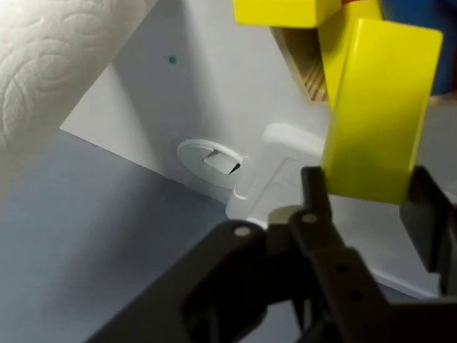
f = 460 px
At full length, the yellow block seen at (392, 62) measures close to six centimetres.
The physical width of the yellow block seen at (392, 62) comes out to three centimetres.
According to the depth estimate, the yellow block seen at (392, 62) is fifteen centimetres from the camera.
